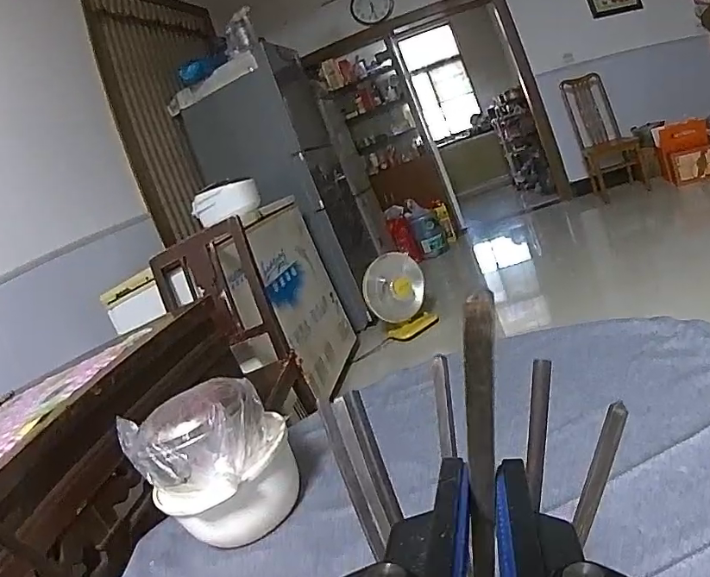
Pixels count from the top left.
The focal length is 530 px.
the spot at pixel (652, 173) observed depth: 372.8 centimetres
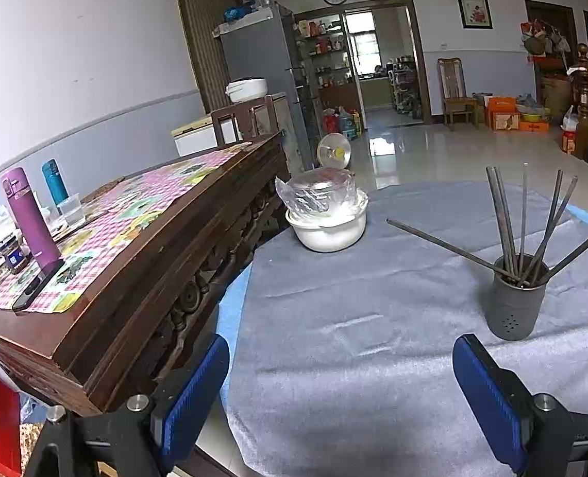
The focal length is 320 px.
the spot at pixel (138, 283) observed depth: 43.0 centimetres
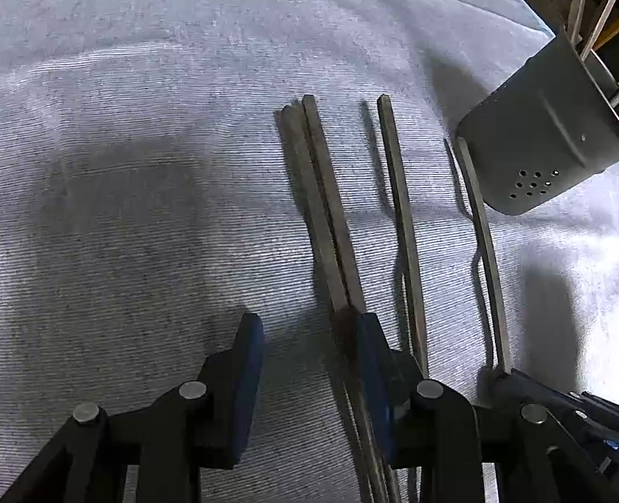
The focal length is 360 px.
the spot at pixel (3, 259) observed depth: 9.7 centimetres
